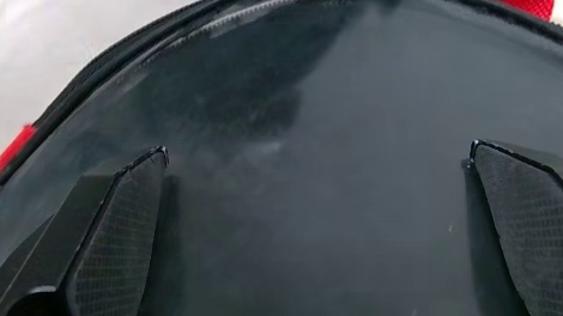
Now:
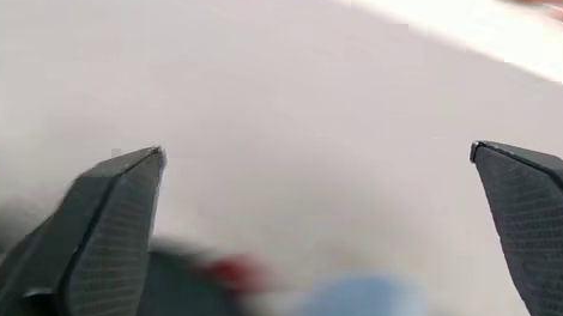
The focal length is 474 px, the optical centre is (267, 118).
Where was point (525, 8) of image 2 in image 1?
out of view
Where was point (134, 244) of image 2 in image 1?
on the gripper
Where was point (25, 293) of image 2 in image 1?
on the gripper
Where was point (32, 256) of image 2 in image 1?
on the gripper
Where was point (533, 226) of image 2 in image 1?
on the gripper
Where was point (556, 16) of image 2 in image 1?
out of view
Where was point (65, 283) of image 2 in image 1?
on the gripper
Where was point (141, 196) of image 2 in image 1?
on the gripper
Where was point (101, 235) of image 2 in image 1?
on the gripper
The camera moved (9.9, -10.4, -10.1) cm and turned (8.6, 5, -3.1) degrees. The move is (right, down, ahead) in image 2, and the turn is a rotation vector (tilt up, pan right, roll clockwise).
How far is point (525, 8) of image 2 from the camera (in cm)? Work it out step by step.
Same point in image 1: out of view, so can't triangulate
Depth by eye ≈ 50.9 cm
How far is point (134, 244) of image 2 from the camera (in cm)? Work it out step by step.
Same point in image 1: it moves with the camera, so can't triangulate
Depth by eye ≈ 8.5 cm
